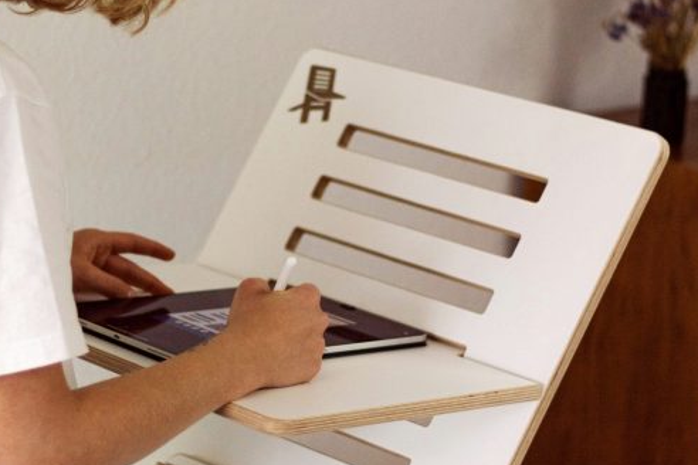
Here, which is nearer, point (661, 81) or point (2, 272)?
point (2, 272)

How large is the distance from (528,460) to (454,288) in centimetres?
36

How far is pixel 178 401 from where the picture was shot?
4.32 ft

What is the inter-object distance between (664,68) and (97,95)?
1.05m

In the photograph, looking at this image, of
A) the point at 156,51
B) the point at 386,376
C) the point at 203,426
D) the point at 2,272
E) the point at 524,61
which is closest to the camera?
the point at 2,272

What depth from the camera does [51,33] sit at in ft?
7.72

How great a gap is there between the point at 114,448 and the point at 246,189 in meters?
0.71

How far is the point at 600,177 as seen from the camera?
1571 millimetres

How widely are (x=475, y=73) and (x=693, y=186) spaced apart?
20.0 inches

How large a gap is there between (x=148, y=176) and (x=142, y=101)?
0.13 meters

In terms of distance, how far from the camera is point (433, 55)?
2.86 metres

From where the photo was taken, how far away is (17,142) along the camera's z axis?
3.80 feet

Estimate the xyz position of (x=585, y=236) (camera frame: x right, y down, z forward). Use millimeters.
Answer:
(237, 4, 1559)

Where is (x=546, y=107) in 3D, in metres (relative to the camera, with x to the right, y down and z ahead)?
(0.21, -0.13, 1.66)

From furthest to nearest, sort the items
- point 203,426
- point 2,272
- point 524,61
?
point 524,61, point 203,426, point 2,272

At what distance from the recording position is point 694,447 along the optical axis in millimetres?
2682

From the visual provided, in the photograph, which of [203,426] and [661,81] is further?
[661,81]

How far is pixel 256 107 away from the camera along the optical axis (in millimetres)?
2636

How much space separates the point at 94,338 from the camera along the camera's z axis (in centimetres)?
155

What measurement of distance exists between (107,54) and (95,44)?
3cm

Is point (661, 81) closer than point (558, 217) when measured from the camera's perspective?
No

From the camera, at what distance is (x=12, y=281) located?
1.16 m

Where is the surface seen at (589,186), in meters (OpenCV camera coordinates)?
(0.24, -0.05, 1.58)
